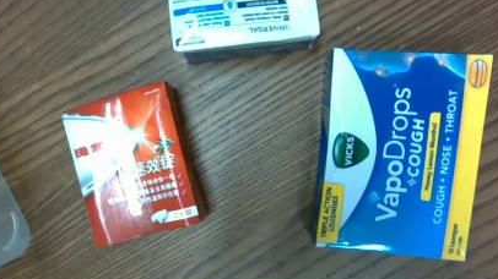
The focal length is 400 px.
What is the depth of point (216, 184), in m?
0.26
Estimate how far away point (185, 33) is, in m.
0.22
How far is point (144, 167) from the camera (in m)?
0.24
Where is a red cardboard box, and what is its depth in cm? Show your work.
Position in the image: (126, 140)
Edge pixels: (116, 96), (152, 232)
Size in the image = √((152 - 116)² + (232 - 96)²) = 141 px
Real size ≈ 8.5 cm
Distance from the camera = focal length × real size / size in the image = 400 × 8.5 / 141 = 24.1 cm
